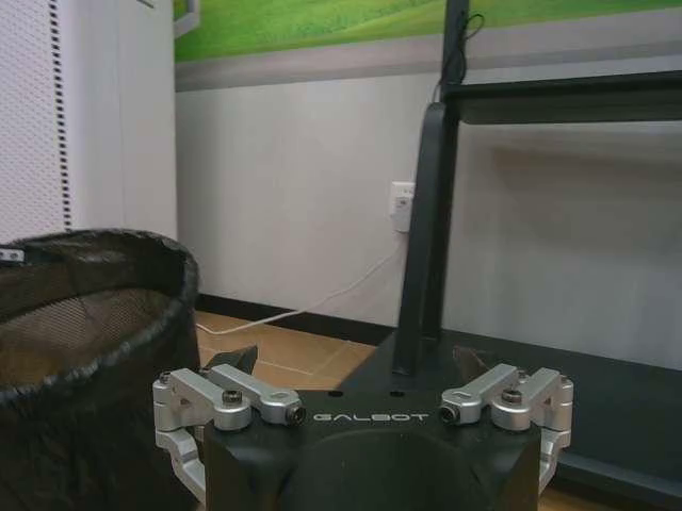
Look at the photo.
From where this photo was taken, how far away is the bin near [85, 310]?
Somewhere near 437 mm.
Can you tell how far the spot at pixel [654, 192] is from the camera?
830 mm.
Which of the spot at pixel [305, 61] or the spot at pixel [665, 94] is the shorter distance from the camera?
Looks like the spot at pixel [665, 94].
Say the depth of the spot at pixel [194, 65].
The camera is 1225 mm from the spot at pixel [194, 65].
how about the spot at pixel [384, 88], is it farther than 2000 mm from the camera
No
Is the spot at pixel [537, 87] nearer to the camera than the spot at pixel [613, 179], or the other way round?
Should be the spot at pixel [537, 87].
Now find how far the bin near [85, 310] is from the spot at pixel [384, 88].
Straight line: 837 mm.
